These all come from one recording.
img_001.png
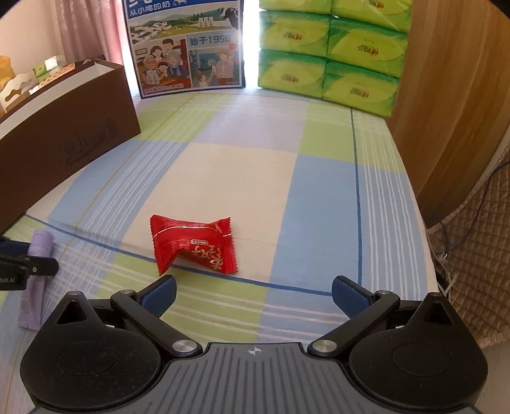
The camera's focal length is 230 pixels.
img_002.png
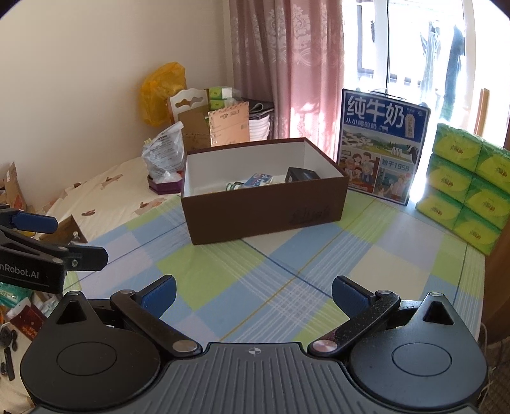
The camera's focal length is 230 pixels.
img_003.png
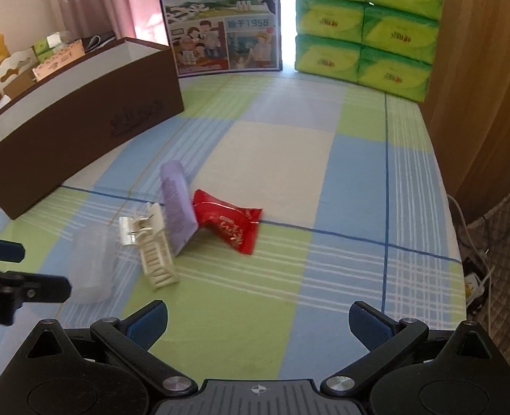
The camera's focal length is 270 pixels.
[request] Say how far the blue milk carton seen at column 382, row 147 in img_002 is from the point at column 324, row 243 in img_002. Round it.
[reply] Best guess: 0.29 m.
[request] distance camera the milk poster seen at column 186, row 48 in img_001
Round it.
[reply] Depth: 0.34 m.
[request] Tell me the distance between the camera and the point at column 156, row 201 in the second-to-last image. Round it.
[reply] 1.13 m, roughly.
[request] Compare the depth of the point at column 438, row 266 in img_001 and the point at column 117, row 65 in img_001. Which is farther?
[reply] Looks like the point at column 438, row 266 in img_001.
